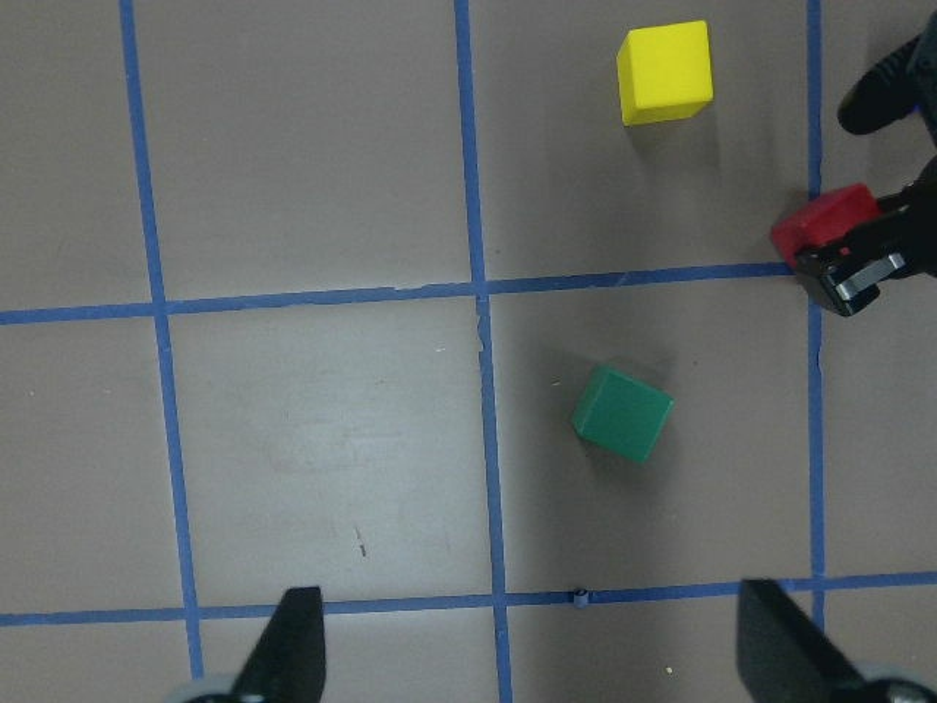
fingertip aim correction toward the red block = right: 21.8cm / up: 11.7cm
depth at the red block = 43.2cm
